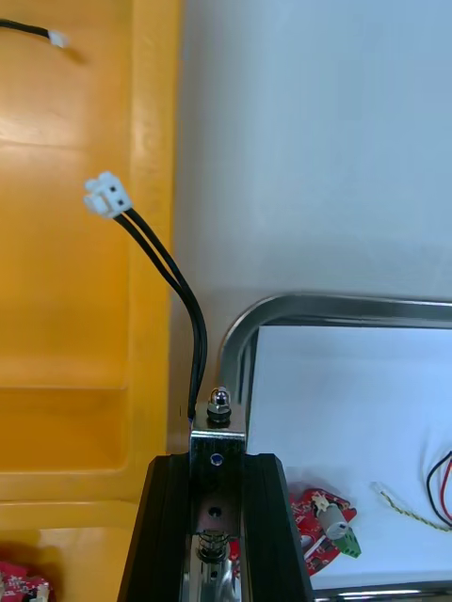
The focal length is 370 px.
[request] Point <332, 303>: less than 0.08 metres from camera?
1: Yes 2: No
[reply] 2
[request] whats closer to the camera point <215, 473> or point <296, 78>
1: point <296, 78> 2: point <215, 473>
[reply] 2
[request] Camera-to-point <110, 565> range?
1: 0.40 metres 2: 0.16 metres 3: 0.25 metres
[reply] 3
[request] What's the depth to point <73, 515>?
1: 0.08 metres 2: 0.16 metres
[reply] 2
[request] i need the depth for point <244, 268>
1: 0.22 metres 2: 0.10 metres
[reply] 1
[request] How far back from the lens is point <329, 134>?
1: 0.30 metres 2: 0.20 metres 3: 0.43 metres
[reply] 2
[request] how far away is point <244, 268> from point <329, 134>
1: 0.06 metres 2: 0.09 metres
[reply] 2
